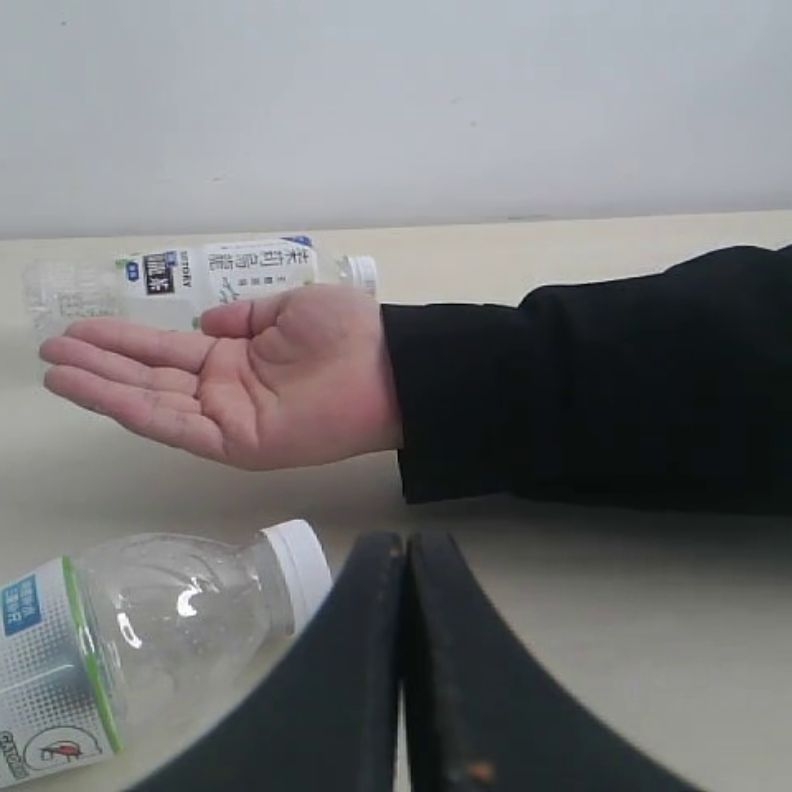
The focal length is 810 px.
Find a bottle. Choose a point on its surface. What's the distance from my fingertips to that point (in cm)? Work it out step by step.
Where the fingertips would meet: pixel (410, 593), depth ≈ 12.0 cm
Bottle: pixel (12, 688), depth ≈ 24.8 cm
Ahead = object depth - fingertip depth = 24.8 - 12.0 = 12.8 cm
Right of the fingertips ≈ -11.9 cm
Down from the fingertips ≈ 6.4 cm
Distance = √(ahead² + right² + down²) = √(12.8² + (-11.9)² + 6.4²) = 18.6 cm
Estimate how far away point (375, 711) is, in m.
0.073
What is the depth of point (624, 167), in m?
0.681
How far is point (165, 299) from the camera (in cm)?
48.6
